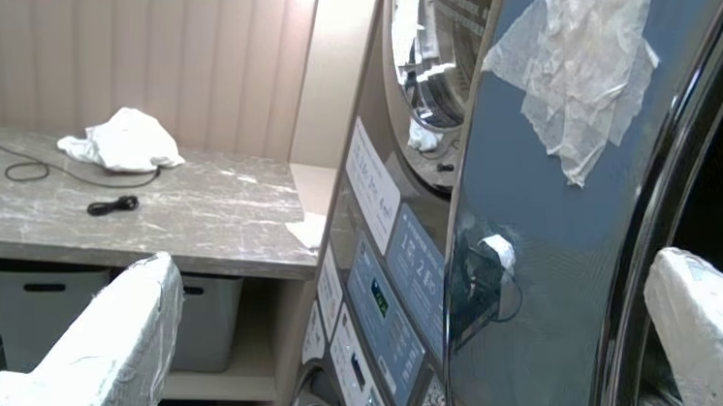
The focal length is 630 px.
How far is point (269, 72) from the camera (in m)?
1.576
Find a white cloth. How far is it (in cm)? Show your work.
Position in the image: (126, 144)
Endpoints: (59, 140), (173, 140)
Span in the image = 173 − 59 = 114 px
Physical span ≈ 26.2 cm
Depth = focal length × physical span / span in the image = 630 × 26.2 / 114 = 144.8 cm
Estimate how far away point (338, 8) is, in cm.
150.1
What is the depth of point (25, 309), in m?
1.300
